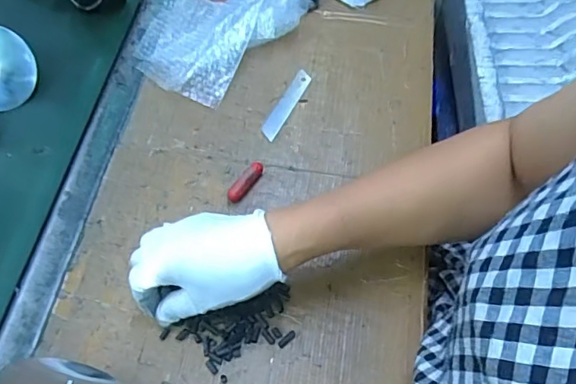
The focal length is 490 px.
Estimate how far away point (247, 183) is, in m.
0.47
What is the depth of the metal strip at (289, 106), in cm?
52.4
